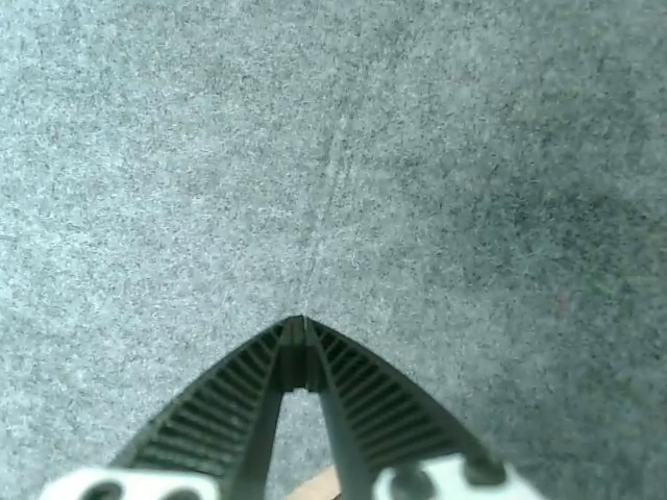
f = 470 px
> What depth does the camera see the surface at <591, 43> at, in millimeters? No need to be exact. Don't use digits.
Two hundred twenty-four millimetres
> how far is the surface at <591, 43> from the surface at <404, 411> in real life
Answer in millimeters. No need to be exact. Don't use digits.
Two hundred fourteen millimetres
> Who's closer to the camera, the surface at <114, 273> or the surface at <404, 411>?
The surface at <404, 411>
> Depth estimate for the surface at <128, 72>, please. Answer in millimeters. No need to be exact. Don't use digits.
Two hundred forty-six millimetres
> From the camera's point of view, is the surface at <77, 50> more than 200 millimetres away?
Yes
> Depth to the surface at <464, 196>, please. Answer in millimeters. No need to be exact. Don't use digits.
Two hundred thirty-three millimetres
> how far away is the surface at <267, 81> from the camera in this shot
Answer in millimeters. No need to be exact. Don't use digits.
Two hundred thirty-nine millimetres
